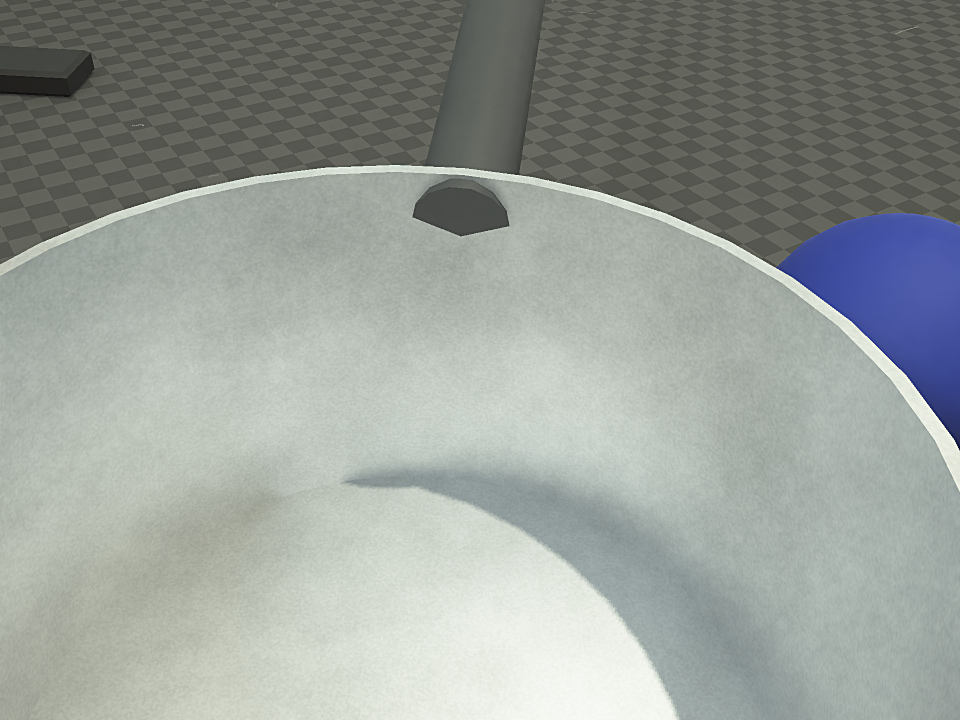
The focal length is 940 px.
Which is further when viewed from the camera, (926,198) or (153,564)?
(926,198)

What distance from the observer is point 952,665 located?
126 millimetres

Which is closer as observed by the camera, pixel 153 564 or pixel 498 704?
pixel 498 704

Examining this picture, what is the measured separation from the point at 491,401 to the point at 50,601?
109mm

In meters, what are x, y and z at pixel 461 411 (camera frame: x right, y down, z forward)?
(-0.005, 0.013, 0.239)

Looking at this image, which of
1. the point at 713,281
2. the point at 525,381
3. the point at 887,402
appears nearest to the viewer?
the point at 887,402

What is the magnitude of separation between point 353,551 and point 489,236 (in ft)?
0.286

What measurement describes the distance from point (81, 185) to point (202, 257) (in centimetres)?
21.1

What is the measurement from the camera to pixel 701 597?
22.3 centimetres

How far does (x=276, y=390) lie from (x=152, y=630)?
6.2 centimetres

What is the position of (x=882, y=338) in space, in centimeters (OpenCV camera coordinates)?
(9.3, -0.5, 21.7)

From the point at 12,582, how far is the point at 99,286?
6.2 centimetres

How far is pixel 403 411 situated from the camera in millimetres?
240

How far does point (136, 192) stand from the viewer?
1.220 feet

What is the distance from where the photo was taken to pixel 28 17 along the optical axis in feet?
1.669

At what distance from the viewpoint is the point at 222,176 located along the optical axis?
384mm

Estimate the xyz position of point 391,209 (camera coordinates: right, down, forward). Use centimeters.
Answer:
(-1.9, -3.3, 20.4)

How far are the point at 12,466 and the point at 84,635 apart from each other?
0.054 metres

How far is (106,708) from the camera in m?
0.200

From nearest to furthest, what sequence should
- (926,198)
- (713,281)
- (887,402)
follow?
1. (887,402)
2. (713,281)
3. (926,198)

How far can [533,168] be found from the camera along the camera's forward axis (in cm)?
39.8

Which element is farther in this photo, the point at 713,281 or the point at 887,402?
the point at 713,281

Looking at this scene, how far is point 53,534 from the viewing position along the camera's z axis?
0.642ft
